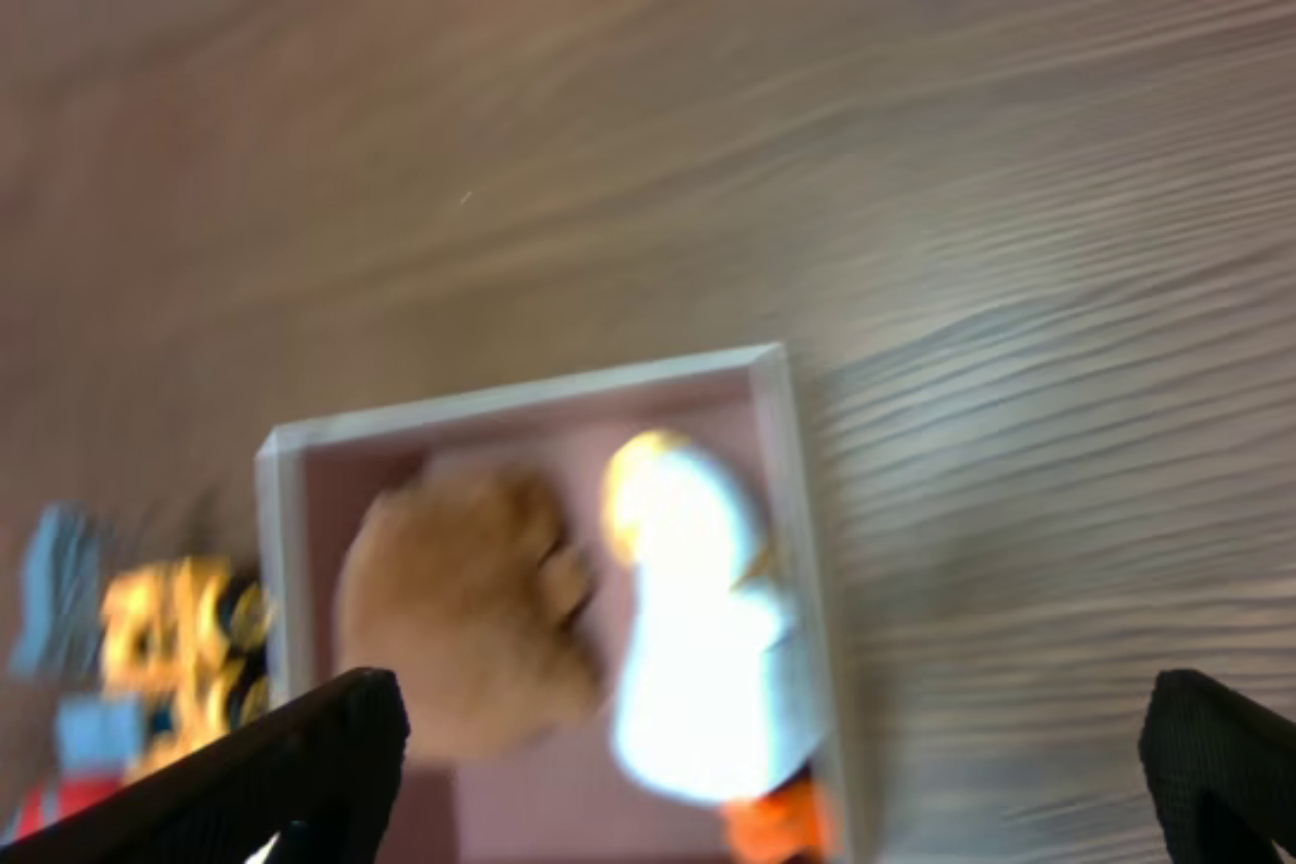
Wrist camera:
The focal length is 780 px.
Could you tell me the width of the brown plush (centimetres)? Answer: ~9.1 centimeters
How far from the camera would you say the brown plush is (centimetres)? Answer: ~28.3 centimeters
